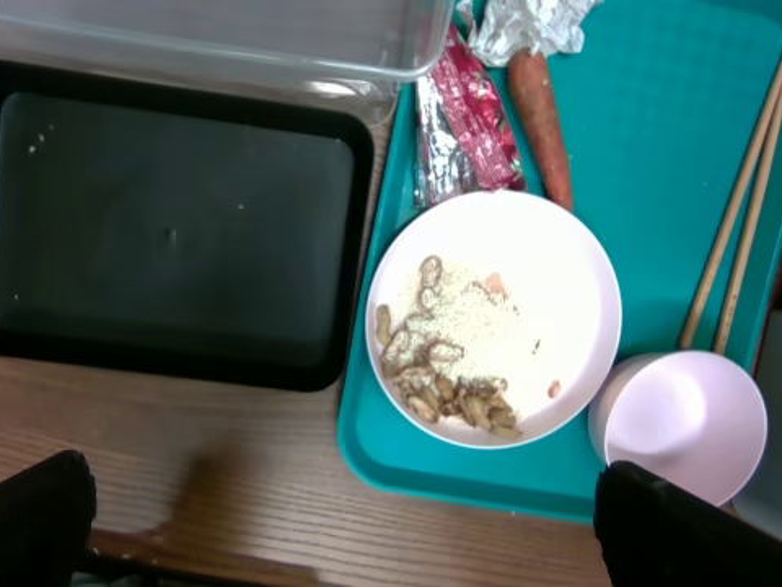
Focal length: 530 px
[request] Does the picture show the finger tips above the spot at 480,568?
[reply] yes
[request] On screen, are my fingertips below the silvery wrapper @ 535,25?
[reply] yes
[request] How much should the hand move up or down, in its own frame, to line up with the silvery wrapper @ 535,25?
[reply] up by 79 millimetres
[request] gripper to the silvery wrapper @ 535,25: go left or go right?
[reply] right
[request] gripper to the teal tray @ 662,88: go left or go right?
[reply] right
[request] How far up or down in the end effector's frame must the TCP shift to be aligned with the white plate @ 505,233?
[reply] down by 57 millimetres
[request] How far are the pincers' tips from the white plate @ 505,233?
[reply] 320 millimetres
